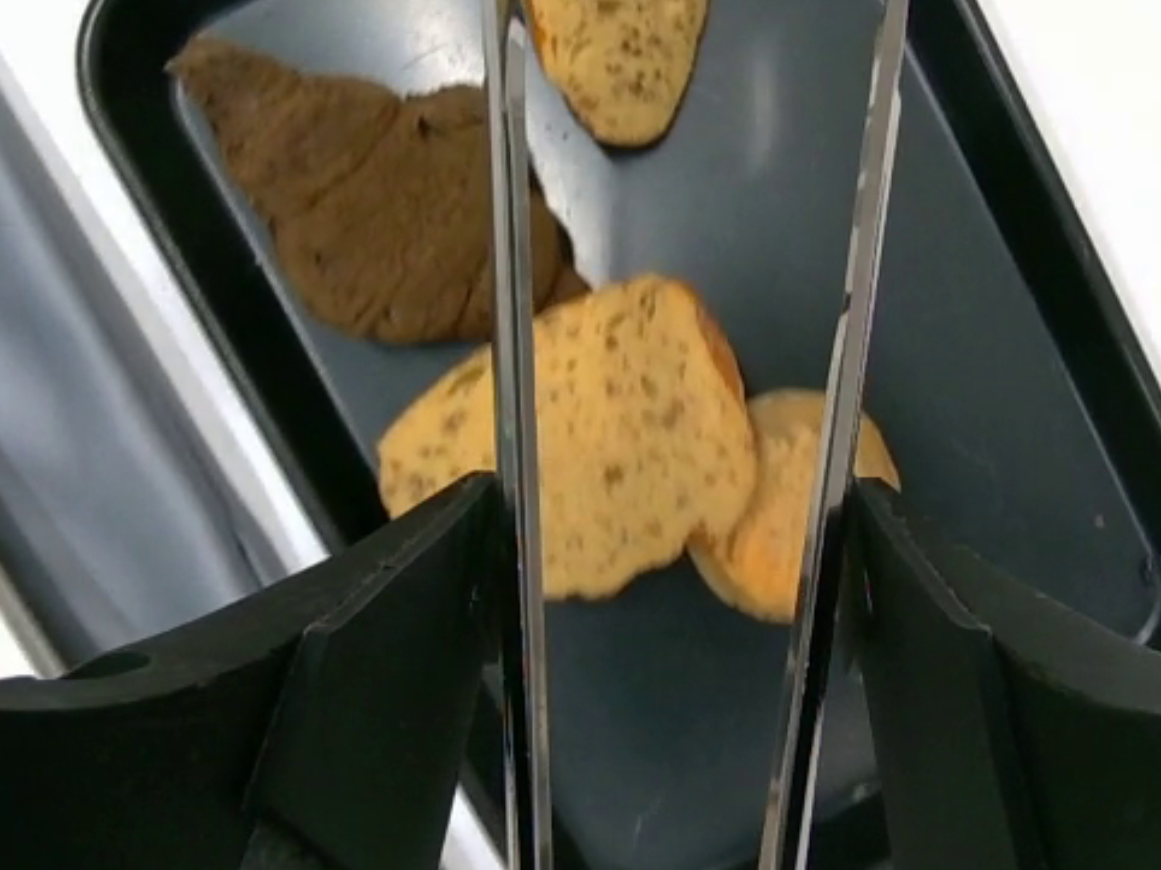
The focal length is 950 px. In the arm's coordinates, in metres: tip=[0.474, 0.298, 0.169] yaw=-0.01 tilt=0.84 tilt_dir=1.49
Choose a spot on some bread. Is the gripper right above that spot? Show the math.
Bread: pixel (649, 463)
Going straight down, the gripper lands at: (662, 434)
Offset right in the picture ≈ -0.003 m
Offset up in the picture ≈ -0.008 m
Picture right, in the arm's axes = (cos(yaw), sin(yaw)) = (cos(-0.01), sin(-0.01)) = (1.000, -0.010)
Picture up, in the arm's axes = (-sin(yaw), cos(yaw)) = (0.010, 1.000)
Move = offset right × picture right + offset up × picture up = -0.003 × (1.000, -0.010) + (-0.008) × (0.010, 1.000) = (-0.003, -0.008) m
Goal = tip + move = (0.474, 0.298) + (-0.003, -0.008) = (0.471, 0.290) m
Distance to move = √((-0.003)² + (-0.008)²) = 0.009 m
Lined up (within 0.02 m)? 0.009 < 0.02, so yes
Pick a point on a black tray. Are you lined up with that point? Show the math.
Black tray: pixel (1017, 406)
Going straight down, the gripper lands at: (662, 434)
Offset right in the picture ≈ 0.115 m
Offset up in the picture ≈ 0.003 m
Picture right, in the arm's axes = (cos(yaw), sin(yaw)) = (cos(-0.01), sin(-0.01)) = (1.000, -0.010)
Picture up, in the arm's axes = (-sin(yaw), cos(yaw)) = (0.010, 1.000)
Move = offset right × picture right + offset up × picture up = 0.115 × (1.000, -0.010) + 0.003 × (0.010, 1.000) = (0.115, 0.002) m
Goal = tip + move = (0.474, 0.298) + (0.115, 0.002) = (0.589, 0.300) m
Distance to move = √(0.115² + 0.002²) = 0.115 m
Lined up (within 0.02 m)? 0.115 ≥ 0.02, so no
